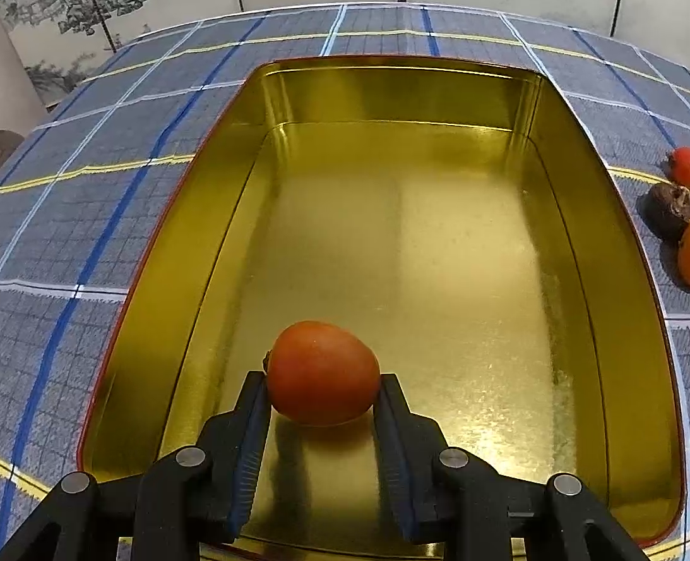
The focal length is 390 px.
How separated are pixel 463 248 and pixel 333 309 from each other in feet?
0.22

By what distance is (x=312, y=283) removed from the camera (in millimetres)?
170

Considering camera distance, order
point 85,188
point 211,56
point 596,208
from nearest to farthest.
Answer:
point 596,208 < point 85,188 < point 211,56

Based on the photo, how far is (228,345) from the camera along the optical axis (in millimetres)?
155

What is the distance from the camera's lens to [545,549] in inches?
2.16

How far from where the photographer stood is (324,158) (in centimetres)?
21.8

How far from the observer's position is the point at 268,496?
0.395 ft

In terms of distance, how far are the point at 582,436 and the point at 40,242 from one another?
325mm

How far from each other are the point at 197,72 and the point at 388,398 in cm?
36.4

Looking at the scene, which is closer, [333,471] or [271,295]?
[333,471]

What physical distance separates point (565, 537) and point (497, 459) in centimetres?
7.6

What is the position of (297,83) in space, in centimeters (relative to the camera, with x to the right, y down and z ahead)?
(-2.7, -11.7, 20.8)

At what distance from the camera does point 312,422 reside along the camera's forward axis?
108 mm

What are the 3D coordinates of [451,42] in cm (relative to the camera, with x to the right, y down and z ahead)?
(10.9, -23.6, 32.5)

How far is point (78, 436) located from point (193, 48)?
16.77 inches

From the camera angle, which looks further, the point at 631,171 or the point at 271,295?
the point at 631,171

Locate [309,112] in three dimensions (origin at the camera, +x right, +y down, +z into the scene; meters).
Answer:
(-0.021, -0.105, 0.226)

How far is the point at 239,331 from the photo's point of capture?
15.8cm

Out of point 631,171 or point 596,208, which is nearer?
point 596,208

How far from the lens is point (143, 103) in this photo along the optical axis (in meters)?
0.30

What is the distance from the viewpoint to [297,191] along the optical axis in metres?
0.20

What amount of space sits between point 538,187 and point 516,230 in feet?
0.13

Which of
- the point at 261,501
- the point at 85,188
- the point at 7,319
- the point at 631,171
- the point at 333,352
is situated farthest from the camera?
the point at 85,188
